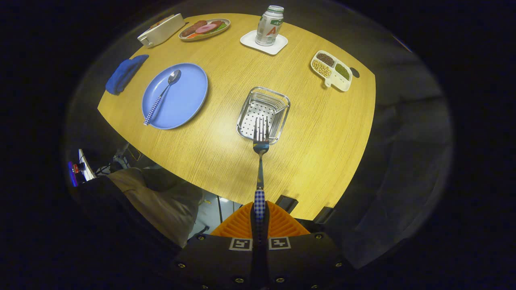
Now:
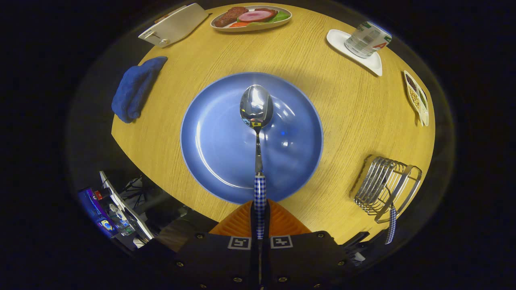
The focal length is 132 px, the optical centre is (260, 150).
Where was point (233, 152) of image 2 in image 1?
[166, 104]
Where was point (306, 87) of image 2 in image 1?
[211, 68]
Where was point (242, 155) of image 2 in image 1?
[170, 105]
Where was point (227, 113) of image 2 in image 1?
[168, 84]
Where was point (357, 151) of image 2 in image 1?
[239, 100]
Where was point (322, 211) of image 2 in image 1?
[216, 145]
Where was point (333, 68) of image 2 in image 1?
[233, 56]
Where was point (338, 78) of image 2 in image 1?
[234, 61]
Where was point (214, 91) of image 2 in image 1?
[165, 74]
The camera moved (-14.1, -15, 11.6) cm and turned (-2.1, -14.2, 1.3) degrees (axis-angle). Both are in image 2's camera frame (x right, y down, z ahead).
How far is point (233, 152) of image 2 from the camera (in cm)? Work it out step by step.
Same point in image 1: (166, 104)
Lens distortion: too large to triangulate
Estimated depth ≈ 19.7 cm
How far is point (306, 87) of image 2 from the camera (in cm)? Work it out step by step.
Same point in image 1: (211, 68)
Lens distortion: too large to triangulate
Estimated depth ≈ 17.4 cm
